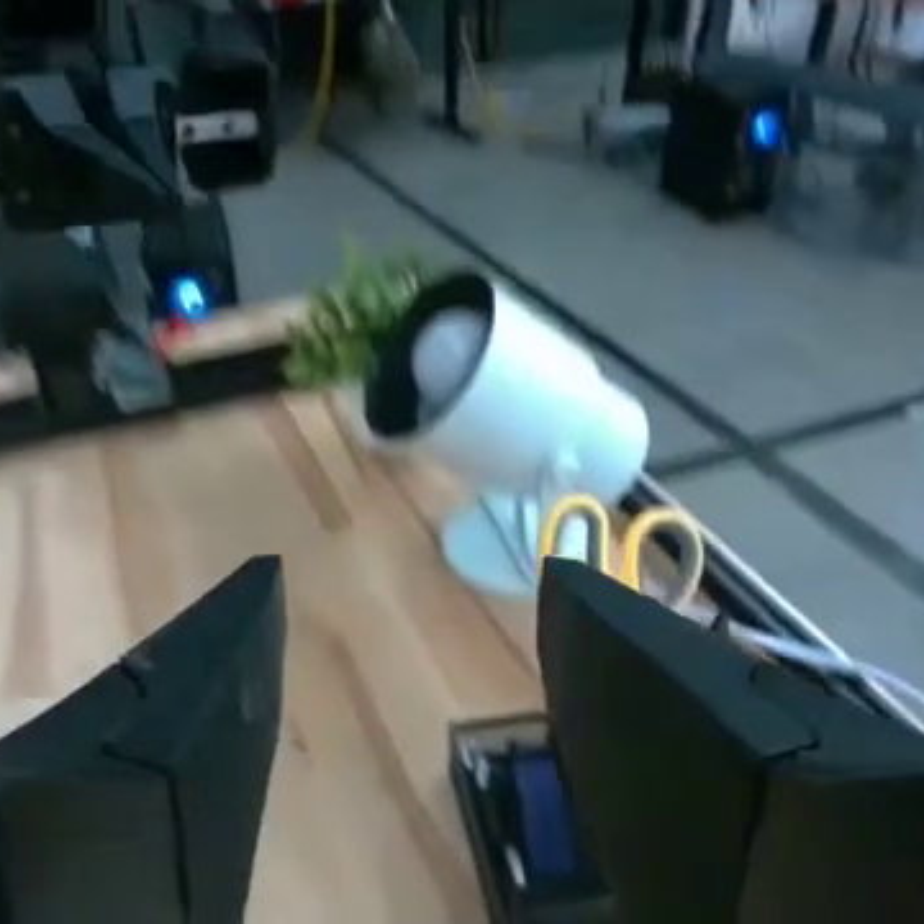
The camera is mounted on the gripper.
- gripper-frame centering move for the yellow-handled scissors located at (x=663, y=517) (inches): right: 5.2, down: 4.1
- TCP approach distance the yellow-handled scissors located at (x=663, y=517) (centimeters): 25.0
